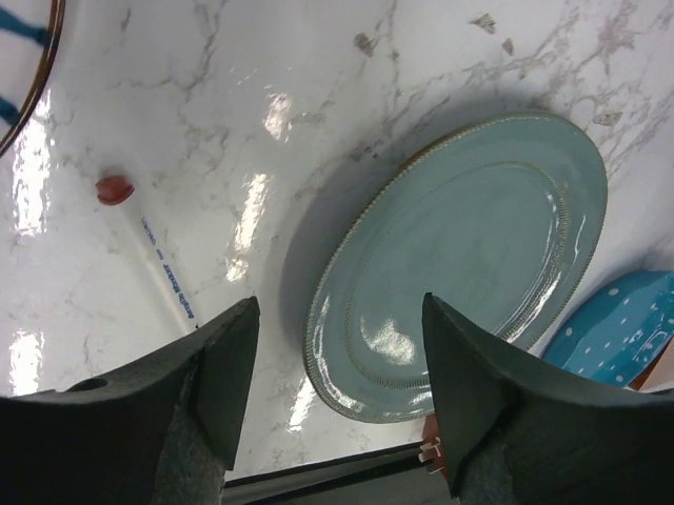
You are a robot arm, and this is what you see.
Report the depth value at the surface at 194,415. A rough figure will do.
3 in.

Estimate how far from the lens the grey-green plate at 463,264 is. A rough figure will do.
11 in.

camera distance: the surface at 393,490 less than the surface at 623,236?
Nope.

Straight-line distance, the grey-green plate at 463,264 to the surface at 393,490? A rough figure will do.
10 in.

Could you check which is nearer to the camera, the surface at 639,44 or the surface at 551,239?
The surface at 639,44.

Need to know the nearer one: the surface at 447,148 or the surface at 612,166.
The surface at 447,148.

